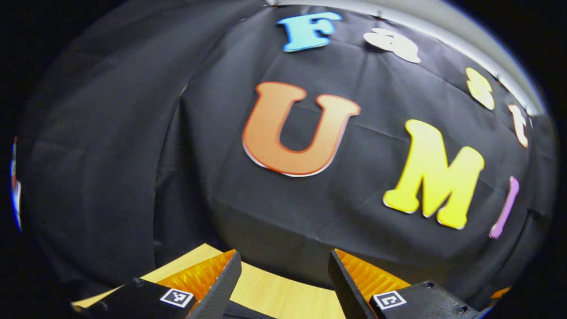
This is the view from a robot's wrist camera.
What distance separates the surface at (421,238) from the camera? 36.1cm
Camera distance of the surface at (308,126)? 50.9cm
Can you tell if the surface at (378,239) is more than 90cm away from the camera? no
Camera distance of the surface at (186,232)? 57.1cm
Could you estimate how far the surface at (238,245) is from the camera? 48.3cm
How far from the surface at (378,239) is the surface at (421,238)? 14.6cm
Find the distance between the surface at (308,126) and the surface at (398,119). 27.1cm
